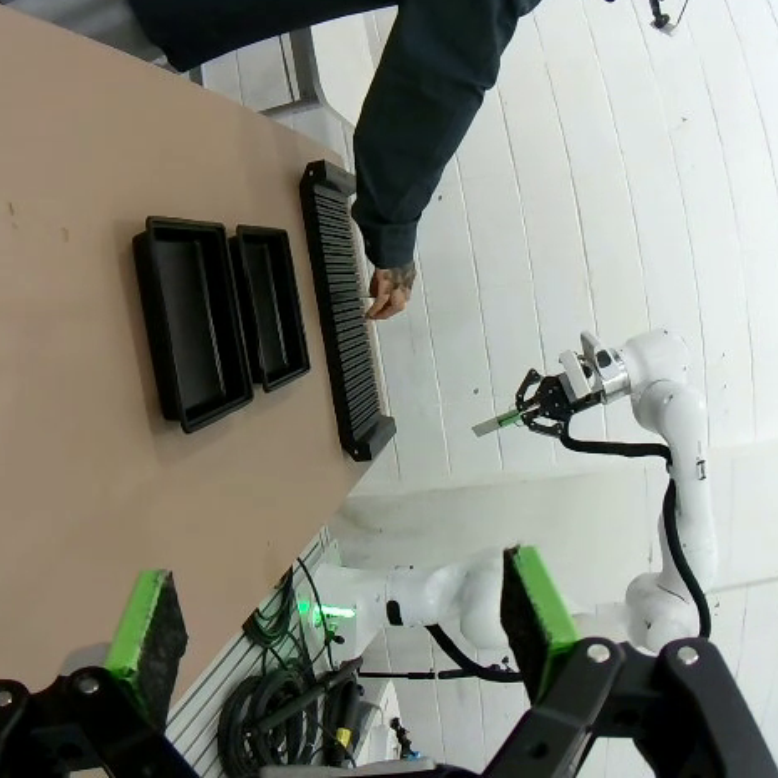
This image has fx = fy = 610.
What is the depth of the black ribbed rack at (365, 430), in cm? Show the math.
Physical span ≈ 47.9 cm
Edges: (322, 160), (371, 459)
Span in pixels = √((371 - 322)² + (459 - 160)²) = 303 px
Depth = focal length · physical span / span in pixels = 610 · 47.9 / 303 = 96.4 cm
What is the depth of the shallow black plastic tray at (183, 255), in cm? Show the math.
Physical span ≈ 19.1 cm
Edges: (175, 220), (210, 423)
Span in pixels = √((210 - 175)² + (423 - 220)²) = 206 px
Depth = focal length · physical span / span in pixels = 610 · 19.1 / 206 = 56.6 cm
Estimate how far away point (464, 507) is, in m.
2.11
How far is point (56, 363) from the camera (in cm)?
39.9
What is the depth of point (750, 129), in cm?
169.1
